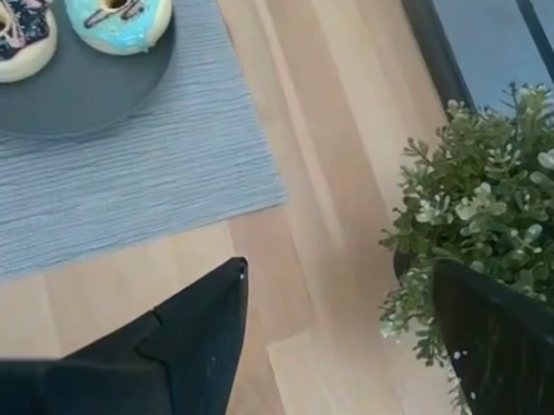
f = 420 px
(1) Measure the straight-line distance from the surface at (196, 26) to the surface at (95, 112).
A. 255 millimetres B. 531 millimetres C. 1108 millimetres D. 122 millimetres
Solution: D. 122 millimetres
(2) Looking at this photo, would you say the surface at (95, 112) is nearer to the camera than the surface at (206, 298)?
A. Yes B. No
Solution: B. No
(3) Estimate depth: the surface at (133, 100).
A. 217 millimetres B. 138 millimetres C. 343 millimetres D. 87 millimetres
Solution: C. 343 millimetres
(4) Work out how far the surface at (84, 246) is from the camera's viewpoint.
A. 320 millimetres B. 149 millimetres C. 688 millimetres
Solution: A. 320 millimetres
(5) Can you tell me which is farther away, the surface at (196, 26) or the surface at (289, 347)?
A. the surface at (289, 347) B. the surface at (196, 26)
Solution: B. the surface at (196, 26)
